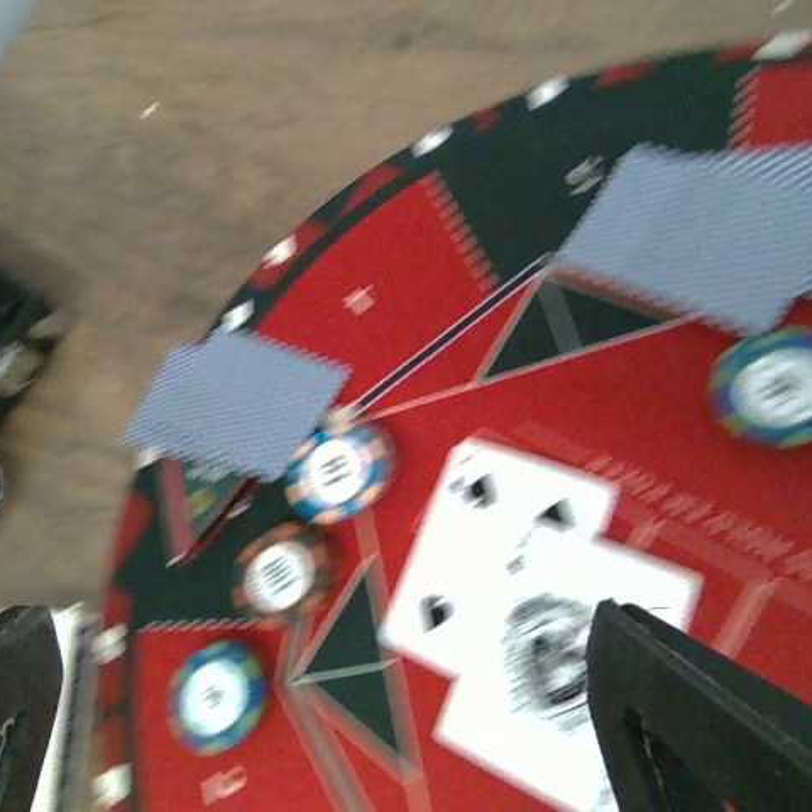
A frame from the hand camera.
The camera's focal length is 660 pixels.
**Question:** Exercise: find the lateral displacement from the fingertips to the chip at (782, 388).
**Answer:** 16.0 centimeters to the right

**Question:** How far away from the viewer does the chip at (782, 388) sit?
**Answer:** 22.6 centimeters

